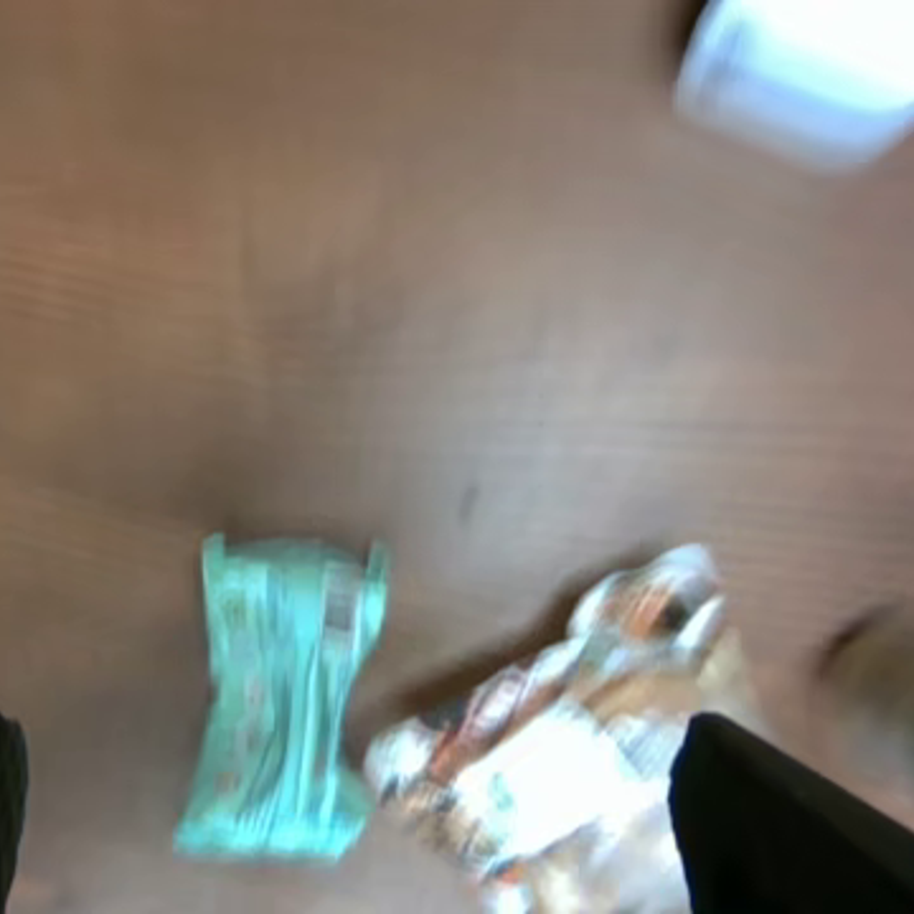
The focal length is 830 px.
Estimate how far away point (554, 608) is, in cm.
34.3
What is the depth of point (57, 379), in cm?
35.4
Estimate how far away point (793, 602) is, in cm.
33.9
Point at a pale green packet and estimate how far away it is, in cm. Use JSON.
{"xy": [280, 803], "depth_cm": 30.8}
